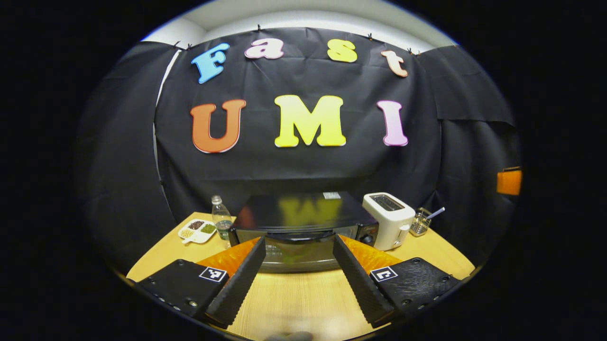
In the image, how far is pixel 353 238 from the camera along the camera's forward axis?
0.28m

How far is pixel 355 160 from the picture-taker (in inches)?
27.09

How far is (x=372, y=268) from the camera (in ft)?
0.24

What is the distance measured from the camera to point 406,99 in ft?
1.99

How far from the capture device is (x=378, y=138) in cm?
67.5

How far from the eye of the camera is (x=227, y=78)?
548 millimetres

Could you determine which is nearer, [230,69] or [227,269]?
[227,269]

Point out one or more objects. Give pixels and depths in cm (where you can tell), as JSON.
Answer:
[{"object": "bench", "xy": [303, 298]}, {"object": "toaster", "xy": [386, 219], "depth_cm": 34.4}]

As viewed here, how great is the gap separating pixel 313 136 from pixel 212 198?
0.51 m

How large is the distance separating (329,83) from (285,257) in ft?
2.73

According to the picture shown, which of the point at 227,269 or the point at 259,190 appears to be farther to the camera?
the point at 259,190

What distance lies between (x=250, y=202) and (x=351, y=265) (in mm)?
346

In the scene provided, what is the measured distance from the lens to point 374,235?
0.911 ft

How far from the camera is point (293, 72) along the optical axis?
0.59 metres

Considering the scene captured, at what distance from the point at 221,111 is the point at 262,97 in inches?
8.26

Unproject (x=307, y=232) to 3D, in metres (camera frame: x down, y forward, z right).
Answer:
(0.124, 0.263, 0.011)

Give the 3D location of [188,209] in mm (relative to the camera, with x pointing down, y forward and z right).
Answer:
(231, 664, -643)

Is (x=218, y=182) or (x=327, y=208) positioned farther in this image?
(x=218, y=182)
